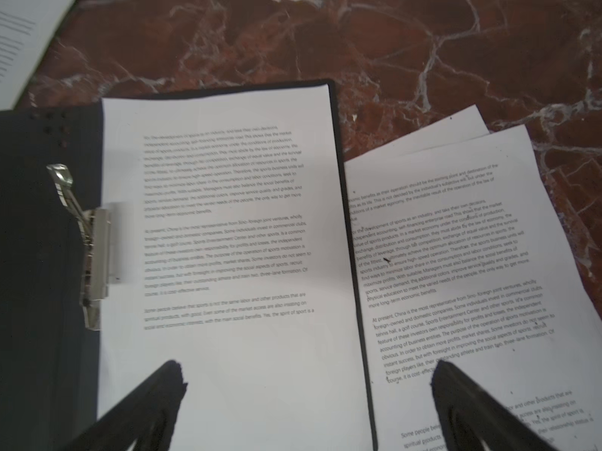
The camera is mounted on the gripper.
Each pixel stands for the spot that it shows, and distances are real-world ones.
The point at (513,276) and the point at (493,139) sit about 12 centimetres from each other.
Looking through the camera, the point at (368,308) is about 21 centimetres away.
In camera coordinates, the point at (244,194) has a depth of 23 centimetres.
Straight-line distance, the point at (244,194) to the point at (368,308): 14 centimetres.
